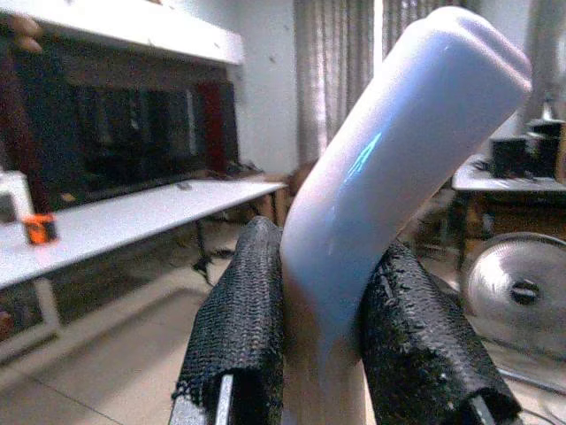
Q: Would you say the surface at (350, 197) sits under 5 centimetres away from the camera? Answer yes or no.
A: No.
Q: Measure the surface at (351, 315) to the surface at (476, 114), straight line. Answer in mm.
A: Around 45 millimetres.
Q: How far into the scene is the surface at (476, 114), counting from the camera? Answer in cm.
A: Around 6.5 centimetres.
